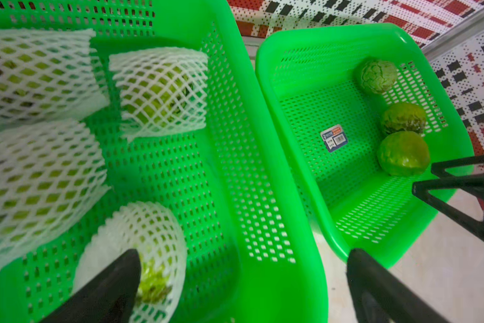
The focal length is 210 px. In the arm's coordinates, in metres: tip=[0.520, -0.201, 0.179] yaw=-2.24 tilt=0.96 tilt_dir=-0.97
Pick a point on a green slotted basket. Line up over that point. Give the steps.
Green slotted basket: pixel (232, 149)
Going straight down, the gripper lands at: (184, 252)
Error right in the picture: about 0.034 m
Error up in the picture: about 0.097 m
Picture right, in the arm's axes = (cos(yaw), sin(yaw)) = (cos(-2.24), sin(-2.24)) = (-0.620, -0.784)
Picture up, in the arm's axes = (-sin(yaw), cos(yaw)) = (0.784, -0.620)
Move = error right * picture right + error up * picture up = 0.034 * (-0.620, -0.784) + 0.097 * (0.784, -0.620) = (0.055, -0.087) m
Target = tip + move = (0.520, -0.201) + (0.055, -0.087) = (0.575, -0.288) m
Length of the move = sqrt(0.055^2 + (-0.087)^2) = 0.103 m
Lined up to begin with (within 0.02 m)? 0.103 >= 0.02, so no
